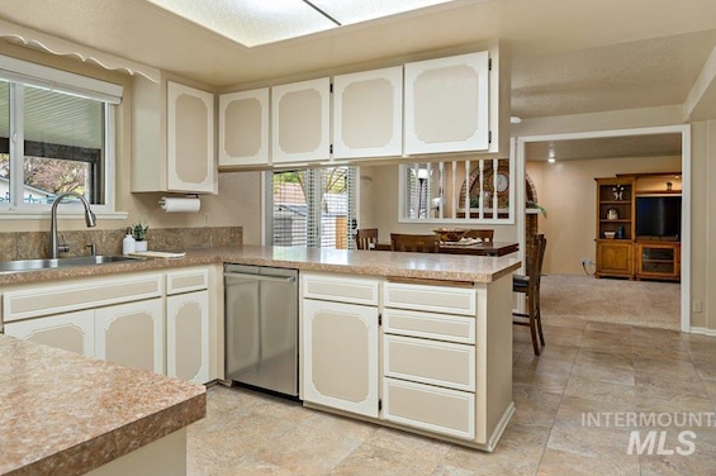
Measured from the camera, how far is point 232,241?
4120mm

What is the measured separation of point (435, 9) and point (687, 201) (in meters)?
4.03

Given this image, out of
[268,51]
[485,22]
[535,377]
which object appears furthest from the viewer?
[535,377]

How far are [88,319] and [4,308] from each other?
0.40 metres

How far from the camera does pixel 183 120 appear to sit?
338cm

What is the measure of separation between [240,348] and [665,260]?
8.88 m

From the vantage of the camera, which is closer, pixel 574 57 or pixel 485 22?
pixel 485 22

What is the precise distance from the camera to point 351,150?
315cm

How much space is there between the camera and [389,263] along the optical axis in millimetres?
2682

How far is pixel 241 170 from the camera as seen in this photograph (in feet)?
12.2

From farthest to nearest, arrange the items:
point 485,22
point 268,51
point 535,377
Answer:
1. point 535,377
2. point 268,51
3. point 485,22

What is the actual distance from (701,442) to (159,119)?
12.2 ft

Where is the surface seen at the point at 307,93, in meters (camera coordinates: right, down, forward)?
(-0.35, -1.01, 3.30)

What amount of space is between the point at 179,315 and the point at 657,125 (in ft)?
16.7

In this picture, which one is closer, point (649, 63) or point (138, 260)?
point (138, 260)

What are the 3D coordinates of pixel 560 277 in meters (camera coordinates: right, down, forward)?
(3.98, 0.78, 9.54)

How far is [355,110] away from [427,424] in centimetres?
195

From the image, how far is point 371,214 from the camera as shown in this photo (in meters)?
7.10

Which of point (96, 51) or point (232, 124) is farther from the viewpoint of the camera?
point (232, 124)

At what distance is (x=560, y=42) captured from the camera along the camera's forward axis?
109 inches

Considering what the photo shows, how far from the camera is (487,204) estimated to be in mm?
7520

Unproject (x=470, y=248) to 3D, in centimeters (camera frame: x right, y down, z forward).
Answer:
(101, 9, 431)

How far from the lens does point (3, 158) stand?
109 inches
